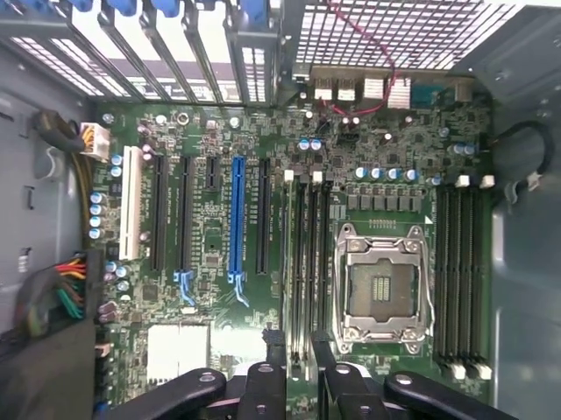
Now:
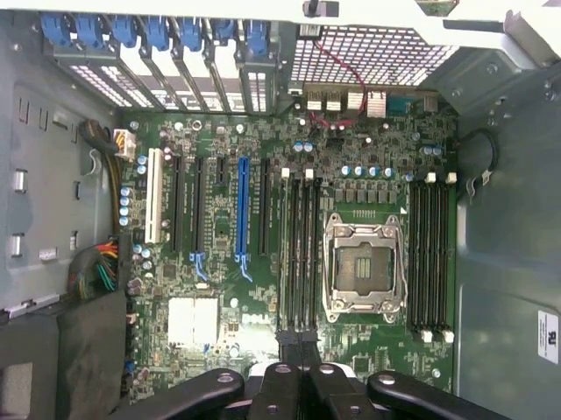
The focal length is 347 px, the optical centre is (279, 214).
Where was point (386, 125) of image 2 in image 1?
[408, 118]
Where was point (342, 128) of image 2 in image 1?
[356, 121]
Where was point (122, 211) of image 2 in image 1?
[92, 221]
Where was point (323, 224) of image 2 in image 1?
[334, 236]
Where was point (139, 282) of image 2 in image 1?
[114, 306]
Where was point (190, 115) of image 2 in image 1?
[175, 106]
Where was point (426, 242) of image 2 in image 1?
[456, 258]
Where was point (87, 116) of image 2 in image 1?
[43, 106]
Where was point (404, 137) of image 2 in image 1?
[429, 133]
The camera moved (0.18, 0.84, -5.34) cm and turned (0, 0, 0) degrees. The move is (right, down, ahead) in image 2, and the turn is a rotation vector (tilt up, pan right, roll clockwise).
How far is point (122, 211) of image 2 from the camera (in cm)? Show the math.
Match in image 1: (92, 221)
Lens distortion: small
With the camera's turn undone = (92, 221) rotated by (0, 0, 0) degrees = (92, 221)
Parallax in x = 92 - 122 = -30 px
Pixels from centre = 92 - 279 = -187 px
Depth = (focal length * move right - pixels from centre * move ahead) / parallax = (347 * 0.18 - (-187) * (-5.34)) / (-30) = (62.46 - 998.58) / (-30) = -936.12 / (-30) = 31.2 cm
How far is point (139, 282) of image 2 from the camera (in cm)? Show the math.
Match in image 1: (114, 306)
Lens distortion: small
With the camera's turn undone = (114, 306) rotated by (0, 0, 0) degrees = (114, 306)
Parallax in x = 114 - 139 = -25 px
Pixels from centre = 114 - 279 = -165 px
Depth = (focal length * move right - pixels from centre * move ahead) / parallax = (347 * 0.18 - (-165) * (-5.34)) / (-25) = (62.46 - 881.1) / (-25) = -818.64 / (-25) = 32.7 cm
